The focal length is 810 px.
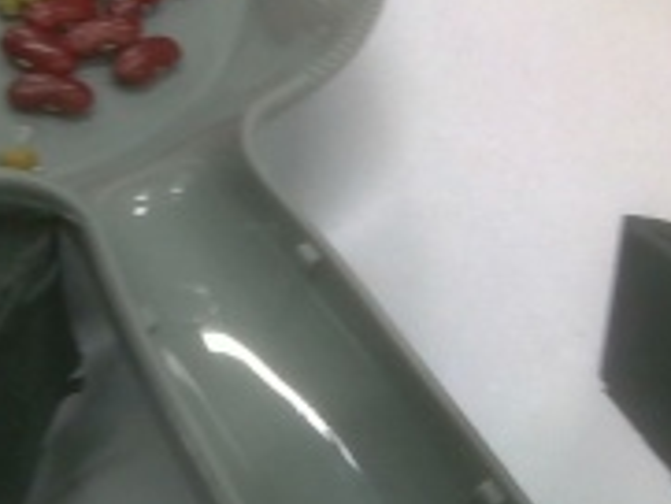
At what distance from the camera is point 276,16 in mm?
168

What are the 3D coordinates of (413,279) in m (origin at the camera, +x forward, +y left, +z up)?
(0.150, -0.014, -0.005)

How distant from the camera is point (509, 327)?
0.496 feet

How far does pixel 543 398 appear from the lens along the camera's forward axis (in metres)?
0.145

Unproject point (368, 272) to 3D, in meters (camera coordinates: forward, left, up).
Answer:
(0.147, -0.006, -0.004)

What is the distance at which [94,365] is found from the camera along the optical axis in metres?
0.101

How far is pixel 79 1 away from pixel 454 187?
0.272 feet

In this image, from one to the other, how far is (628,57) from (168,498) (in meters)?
0.167

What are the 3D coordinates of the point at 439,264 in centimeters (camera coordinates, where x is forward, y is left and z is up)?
(15.4, -1.9, -0.2)

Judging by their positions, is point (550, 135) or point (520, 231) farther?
point (550, 135)

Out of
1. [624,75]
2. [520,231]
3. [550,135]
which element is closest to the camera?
[520,231]

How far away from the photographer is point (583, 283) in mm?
164

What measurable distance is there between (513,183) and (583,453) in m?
0.058

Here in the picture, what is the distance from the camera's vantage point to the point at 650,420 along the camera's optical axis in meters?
0.093

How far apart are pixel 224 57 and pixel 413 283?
0.059 m

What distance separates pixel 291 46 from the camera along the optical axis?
162 mm

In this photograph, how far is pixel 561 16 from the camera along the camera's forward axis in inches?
8.56

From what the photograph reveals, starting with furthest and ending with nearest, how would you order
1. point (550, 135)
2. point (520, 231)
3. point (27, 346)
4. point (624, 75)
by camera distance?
point (624, 75) > point (550, 135) > point (520, 231) > point (27, 346)

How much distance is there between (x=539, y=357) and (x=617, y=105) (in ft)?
0.270

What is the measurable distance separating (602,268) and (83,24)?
0.370 ft

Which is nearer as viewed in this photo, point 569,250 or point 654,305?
point 654,305

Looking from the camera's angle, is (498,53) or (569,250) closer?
(569,250)

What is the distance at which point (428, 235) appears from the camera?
15.7cm
